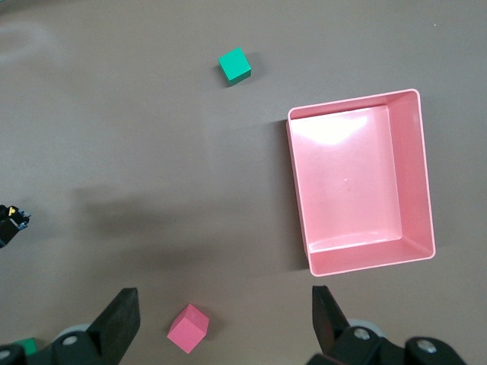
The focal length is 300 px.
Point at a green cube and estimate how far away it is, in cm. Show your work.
Pixel: (233, 64)
Endpoints: (228, 52), (242, 80)
Apparent span = √((242 − 228)² + (80 − 52)²) = 31 px
Physical span ≈ 5.9 cm
Distance from the camera = focal length × physical span / apparent span = 300 × 5.9 / 31 = 57.1 cm
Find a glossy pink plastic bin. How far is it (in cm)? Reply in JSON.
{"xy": [359, 156], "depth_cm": 63.6}
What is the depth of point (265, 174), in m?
0.643
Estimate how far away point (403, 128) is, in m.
0.589
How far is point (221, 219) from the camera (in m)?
0.653
